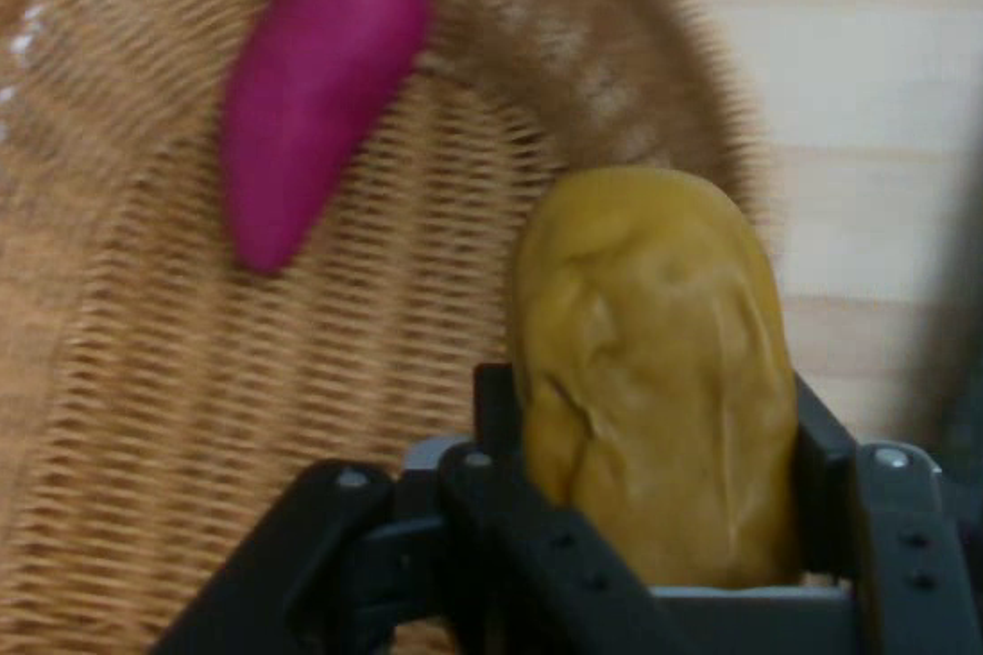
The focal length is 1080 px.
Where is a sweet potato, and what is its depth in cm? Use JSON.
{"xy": [316, 92], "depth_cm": 33.2}
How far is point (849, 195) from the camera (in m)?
0.325
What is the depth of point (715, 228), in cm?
15.8
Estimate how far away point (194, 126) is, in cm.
37.3
